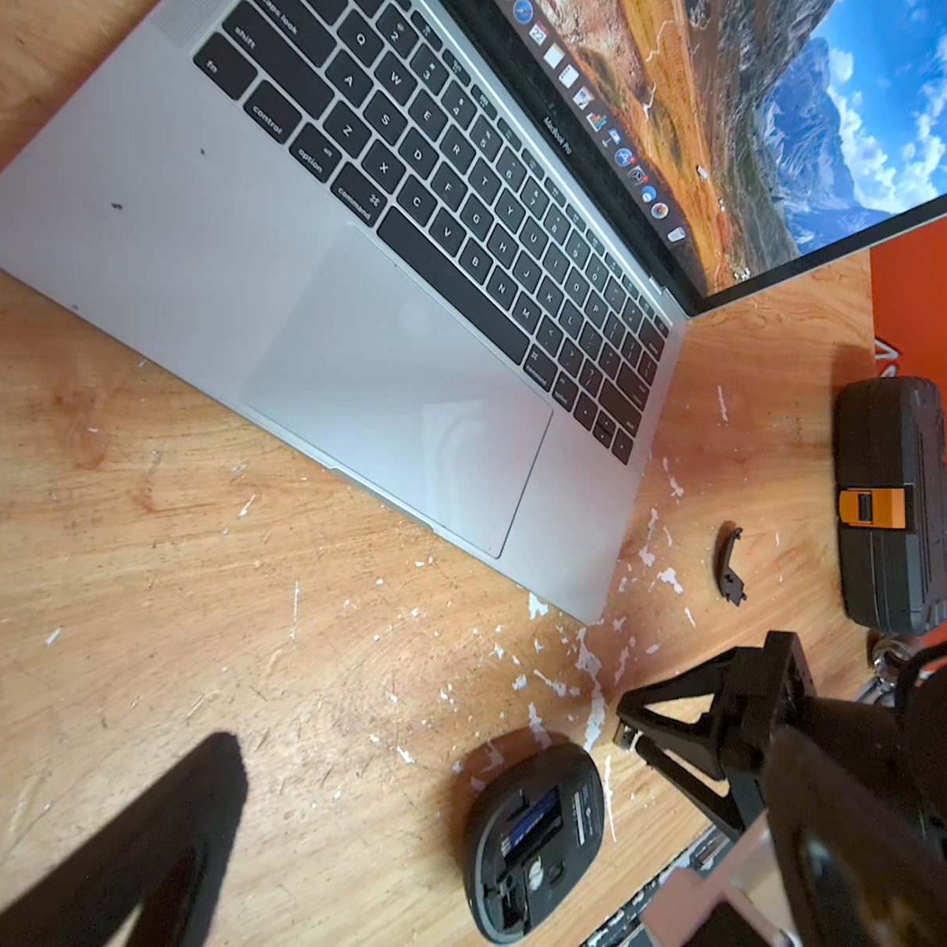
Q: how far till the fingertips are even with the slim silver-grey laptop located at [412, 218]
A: Roughly 19.9 centimeters ahead of the tips.
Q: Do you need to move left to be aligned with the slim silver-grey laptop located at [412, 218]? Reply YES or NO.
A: YES.
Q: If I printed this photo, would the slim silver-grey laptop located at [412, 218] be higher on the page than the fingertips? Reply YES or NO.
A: YES.
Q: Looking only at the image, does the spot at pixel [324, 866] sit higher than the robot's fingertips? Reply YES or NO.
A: NO.
